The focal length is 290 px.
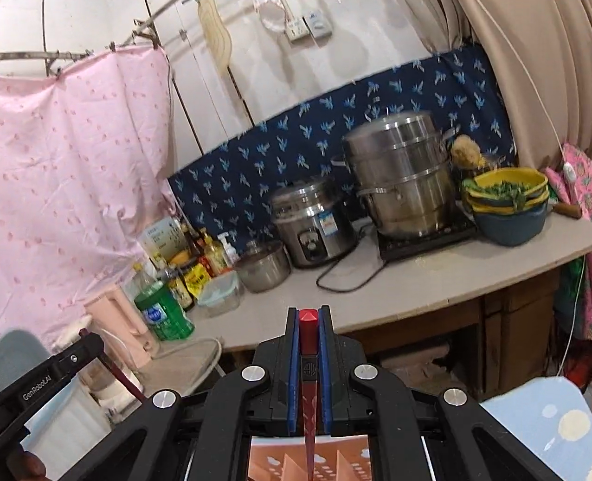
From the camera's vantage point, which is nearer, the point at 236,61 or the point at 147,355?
the point at 147,355

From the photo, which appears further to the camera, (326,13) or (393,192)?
(326,13)

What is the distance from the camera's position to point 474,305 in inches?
25.25

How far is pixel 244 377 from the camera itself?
2.85 inches

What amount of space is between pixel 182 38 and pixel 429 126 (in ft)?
3.928

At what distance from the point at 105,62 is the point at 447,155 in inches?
52.37

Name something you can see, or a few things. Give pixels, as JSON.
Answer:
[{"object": "red chopstick", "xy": [309, 399]}]

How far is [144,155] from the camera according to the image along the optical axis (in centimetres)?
105.7

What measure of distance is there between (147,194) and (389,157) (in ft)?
3.173

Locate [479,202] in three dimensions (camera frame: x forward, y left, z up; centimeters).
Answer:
(59.2, -44.5, 9.6)

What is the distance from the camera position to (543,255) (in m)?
0.478

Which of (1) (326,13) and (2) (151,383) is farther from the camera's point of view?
(1) (326,13)

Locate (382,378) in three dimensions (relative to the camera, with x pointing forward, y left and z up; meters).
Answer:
(0.069, -0.023, -0.037)

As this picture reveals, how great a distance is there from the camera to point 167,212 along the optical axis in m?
1.264

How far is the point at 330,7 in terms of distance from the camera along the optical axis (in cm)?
90.9

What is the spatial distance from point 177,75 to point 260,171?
674 mm

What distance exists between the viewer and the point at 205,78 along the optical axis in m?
1.126

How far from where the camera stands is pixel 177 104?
1.195 metres
